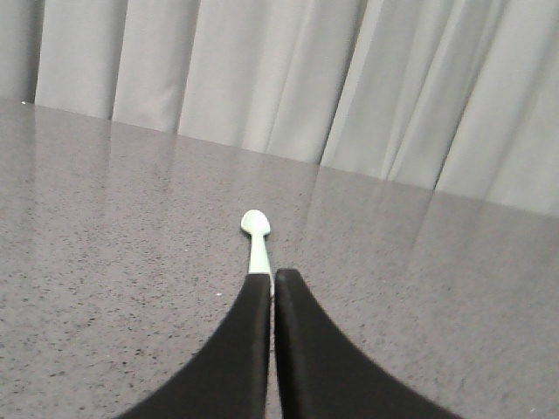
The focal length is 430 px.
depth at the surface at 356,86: 761 mm
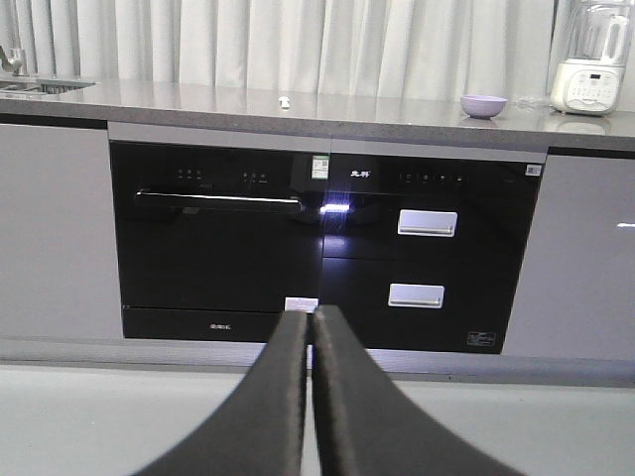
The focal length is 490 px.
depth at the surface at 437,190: 1368 mm
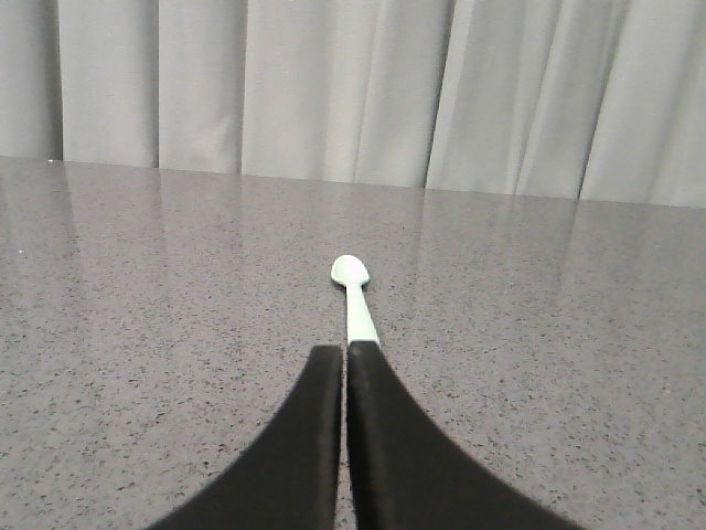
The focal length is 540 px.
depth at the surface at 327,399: 93 mm
